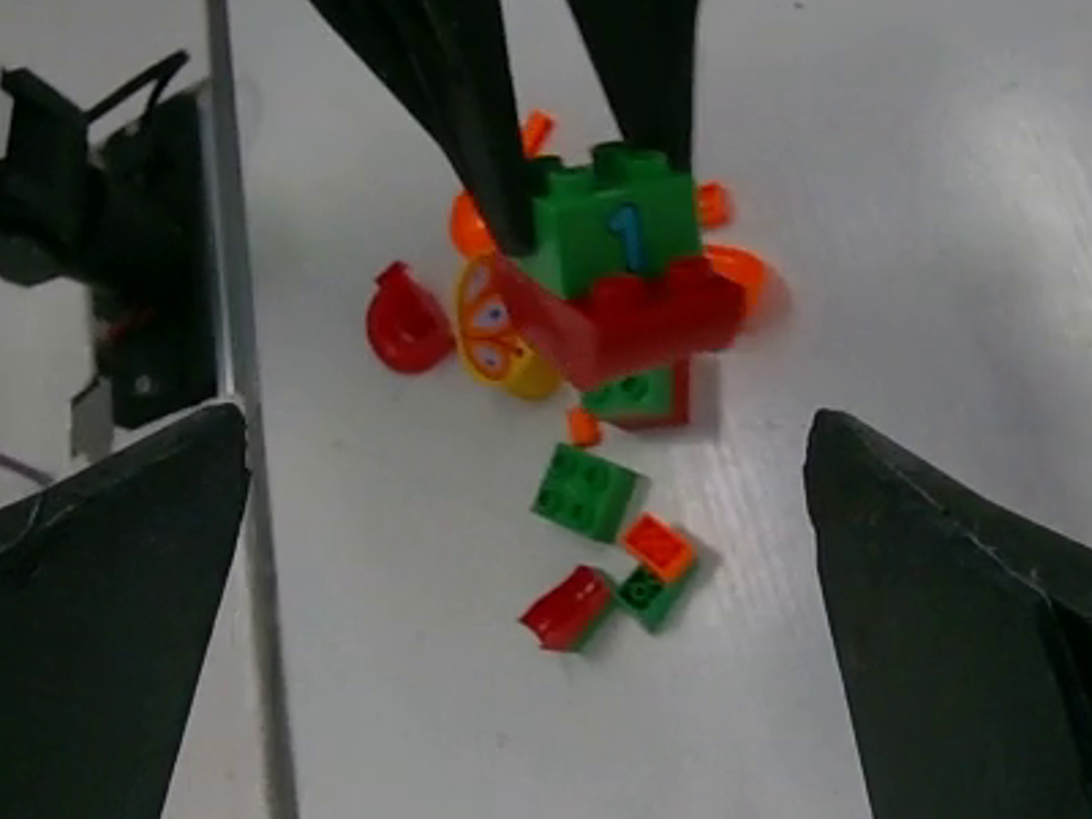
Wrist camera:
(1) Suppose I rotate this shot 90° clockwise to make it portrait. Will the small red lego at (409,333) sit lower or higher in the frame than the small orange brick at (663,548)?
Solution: Higher
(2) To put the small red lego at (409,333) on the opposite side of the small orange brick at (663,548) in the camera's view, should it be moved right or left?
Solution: Right
